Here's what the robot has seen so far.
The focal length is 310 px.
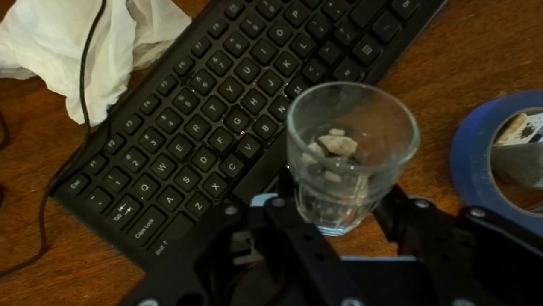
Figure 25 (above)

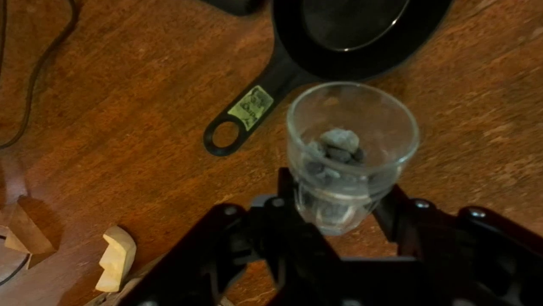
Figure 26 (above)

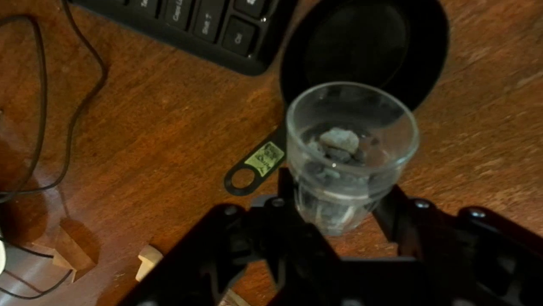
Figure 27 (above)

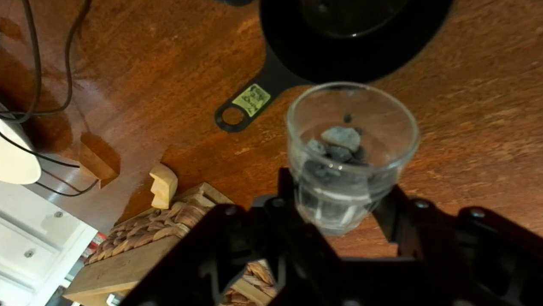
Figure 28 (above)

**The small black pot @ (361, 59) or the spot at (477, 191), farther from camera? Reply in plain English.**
The spot at (477, 191) is further.

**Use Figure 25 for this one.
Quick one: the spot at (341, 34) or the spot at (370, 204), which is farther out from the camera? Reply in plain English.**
The spot at (341, 34), by depth.

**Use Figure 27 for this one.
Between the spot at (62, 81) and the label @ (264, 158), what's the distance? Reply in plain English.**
roughly 17.7cm

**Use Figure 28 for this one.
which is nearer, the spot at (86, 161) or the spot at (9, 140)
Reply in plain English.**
The spot at (9, 140) is in front.

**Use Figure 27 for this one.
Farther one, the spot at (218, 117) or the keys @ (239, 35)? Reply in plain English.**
Probably the spot at (218, 117).

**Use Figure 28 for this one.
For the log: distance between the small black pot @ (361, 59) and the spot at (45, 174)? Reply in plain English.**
Roughly 49.8cm in a straight line.

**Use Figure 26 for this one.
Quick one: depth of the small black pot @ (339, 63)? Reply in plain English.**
Close to 18.5cm.

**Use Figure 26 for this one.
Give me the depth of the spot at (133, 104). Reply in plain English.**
23.7cm or so.

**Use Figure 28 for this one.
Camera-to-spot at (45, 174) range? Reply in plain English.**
Close to 47.4cm.

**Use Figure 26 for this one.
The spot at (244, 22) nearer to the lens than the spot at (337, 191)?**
no

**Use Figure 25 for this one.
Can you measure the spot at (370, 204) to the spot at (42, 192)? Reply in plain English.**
About 25.3cm.

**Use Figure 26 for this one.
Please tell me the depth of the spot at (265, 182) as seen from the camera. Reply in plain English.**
Estimated at 24.9cm.

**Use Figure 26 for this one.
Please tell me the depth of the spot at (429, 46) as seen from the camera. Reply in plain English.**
Somewhere near 19.0cm.

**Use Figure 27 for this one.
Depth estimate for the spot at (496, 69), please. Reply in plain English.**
Depth: 19.5cm.

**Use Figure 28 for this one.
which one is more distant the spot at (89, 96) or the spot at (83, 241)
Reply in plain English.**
Looks like the spot at (83, 241).

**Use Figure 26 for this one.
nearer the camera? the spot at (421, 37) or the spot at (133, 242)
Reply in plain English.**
The spot at (421, 37) sits closer.

